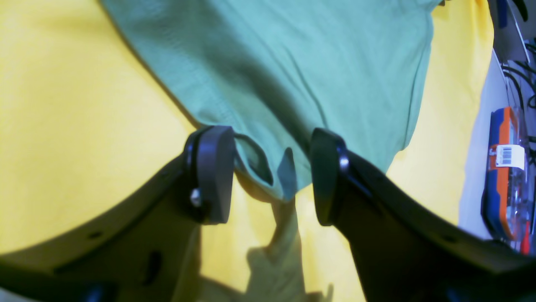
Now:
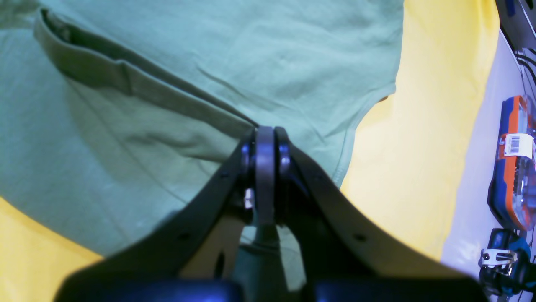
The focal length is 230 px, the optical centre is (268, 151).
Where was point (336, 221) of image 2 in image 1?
on the gripper
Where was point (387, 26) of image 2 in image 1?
out of view
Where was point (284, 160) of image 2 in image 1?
on the gripper
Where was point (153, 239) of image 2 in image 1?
on the gripper
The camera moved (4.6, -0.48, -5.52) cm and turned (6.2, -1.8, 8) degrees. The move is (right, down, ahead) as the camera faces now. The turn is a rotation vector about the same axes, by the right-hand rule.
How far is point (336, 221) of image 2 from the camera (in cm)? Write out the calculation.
Match in image 1: it moves with the camera, so can't triangulate
Depth ≈ 6.2 cm
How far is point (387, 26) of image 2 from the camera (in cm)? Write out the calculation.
Match in image 1: out of view, so can't triangulate
Depth ≈ 24.1 cm
